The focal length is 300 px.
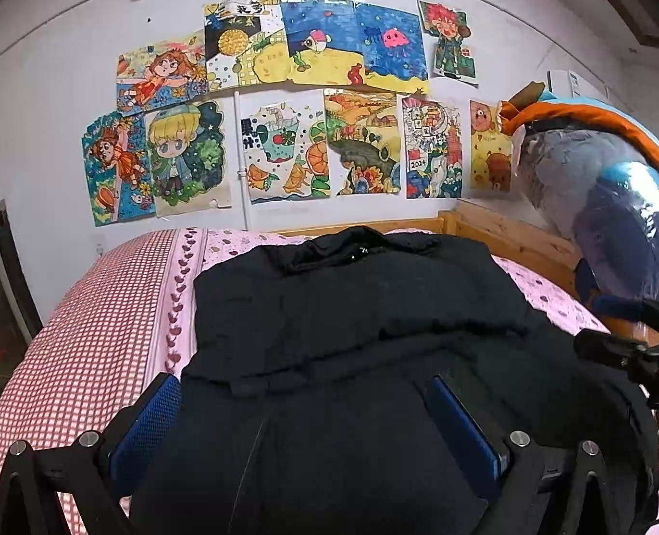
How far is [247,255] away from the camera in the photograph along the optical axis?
1.624 feet

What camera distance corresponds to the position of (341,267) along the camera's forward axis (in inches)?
14.28

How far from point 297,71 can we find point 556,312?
920 mm

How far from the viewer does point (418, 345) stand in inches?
10.38

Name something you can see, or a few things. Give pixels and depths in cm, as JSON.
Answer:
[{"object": "pink patterned sheet", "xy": [83, 322], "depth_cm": 31.0}, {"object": "large black garment", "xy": [356, 303], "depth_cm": 29.2}]

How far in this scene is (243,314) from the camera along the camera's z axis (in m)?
0.327

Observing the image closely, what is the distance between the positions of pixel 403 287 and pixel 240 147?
2.448 ft

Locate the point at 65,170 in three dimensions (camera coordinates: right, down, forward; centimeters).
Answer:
(-89.5, -36.8, 67.9)

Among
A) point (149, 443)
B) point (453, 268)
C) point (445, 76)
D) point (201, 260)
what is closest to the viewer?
point (149, 443)

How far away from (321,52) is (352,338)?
915mm

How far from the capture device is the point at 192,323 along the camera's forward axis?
382 mm

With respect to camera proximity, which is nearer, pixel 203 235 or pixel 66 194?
pixel 203 235

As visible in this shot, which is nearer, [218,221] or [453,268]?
[453,268]

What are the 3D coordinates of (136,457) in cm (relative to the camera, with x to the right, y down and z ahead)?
(-5.7, 5.7, 6.1)

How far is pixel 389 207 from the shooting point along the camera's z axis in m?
1.021

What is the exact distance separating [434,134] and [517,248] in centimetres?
50.4

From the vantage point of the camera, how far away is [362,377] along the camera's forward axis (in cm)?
24.7

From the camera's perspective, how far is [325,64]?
790mm
